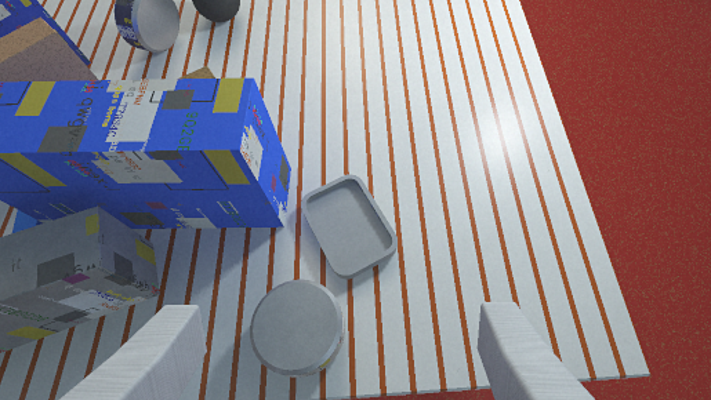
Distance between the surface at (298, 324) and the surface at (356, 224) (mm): 125 mm
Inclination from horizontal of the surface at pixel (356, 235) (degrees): 0 degrees
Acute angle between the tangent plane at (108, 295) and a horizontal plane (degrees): 90 degrees
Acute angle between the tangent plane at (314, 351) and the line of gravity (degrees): 90 degrees
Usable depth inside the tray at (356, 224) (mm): 8 mm
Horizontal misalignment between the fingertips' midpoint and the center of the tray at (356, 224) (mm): 162 mm
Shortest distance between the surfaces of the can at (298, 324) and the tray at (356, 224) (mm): 20 mm
